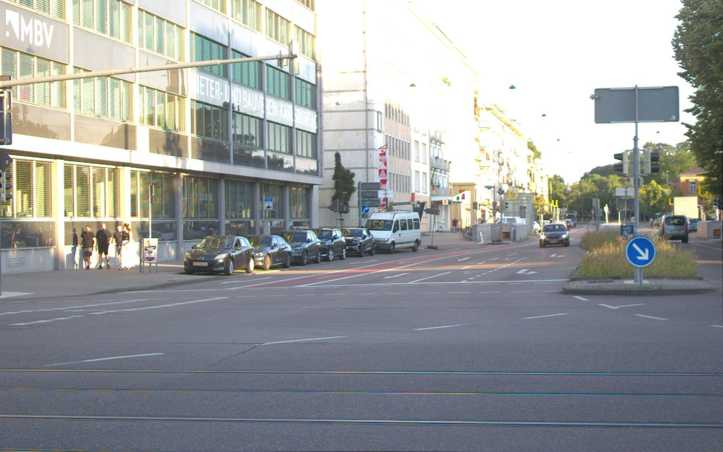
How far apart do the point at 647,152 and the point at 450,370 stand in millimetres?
19263

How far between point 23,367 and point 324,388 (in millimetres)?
3854

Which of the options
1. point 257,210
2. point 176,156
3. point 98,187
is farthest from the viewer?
point 257,210

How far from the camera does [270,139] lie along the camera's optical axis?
242 ft

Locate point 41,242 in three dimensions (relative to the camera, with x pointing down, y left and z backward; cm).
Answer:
(73, 1134, -4614)

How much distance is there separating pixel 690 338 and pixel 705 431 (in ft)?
22.6

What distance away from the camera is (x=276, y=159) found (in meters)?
75.1

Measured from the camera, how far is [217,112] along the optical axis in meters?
64.6

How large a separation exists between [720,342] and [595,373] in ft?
11.1

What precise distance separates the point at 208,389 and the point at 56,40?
3702 cm

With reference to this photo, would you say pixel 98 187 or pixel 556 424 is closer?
pixel 556 424

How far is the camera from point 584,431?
9.06 meters

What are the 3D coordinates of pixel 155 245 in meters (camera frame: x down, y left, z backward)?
(0.89, 7.49, -47.50)

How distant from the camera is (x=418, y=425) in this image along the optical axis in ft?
31.0

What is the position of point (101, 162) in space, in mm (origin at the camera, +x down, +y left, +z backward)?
(-2333, 10311, -51727)

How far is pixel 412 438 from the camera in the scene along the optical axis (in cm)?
879

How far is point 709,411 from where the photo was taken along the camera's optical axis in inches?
382

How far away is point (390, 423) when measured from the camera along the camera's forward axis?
31.5ft

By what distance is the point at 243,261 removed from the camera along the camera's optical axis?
159 feet

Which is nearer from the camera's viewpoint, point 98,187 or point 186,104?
point 98,187

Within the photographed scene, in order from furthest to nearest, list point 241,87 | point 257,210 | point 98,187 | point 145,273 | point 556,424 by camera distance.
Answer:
1. point 257,210
2. point 241,87
3. point 98,187
4. point 145,273
5. point 556,424

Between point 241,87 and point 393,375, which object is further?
point 241,87

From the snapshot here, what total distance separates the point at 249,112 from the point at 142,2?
15786 mm
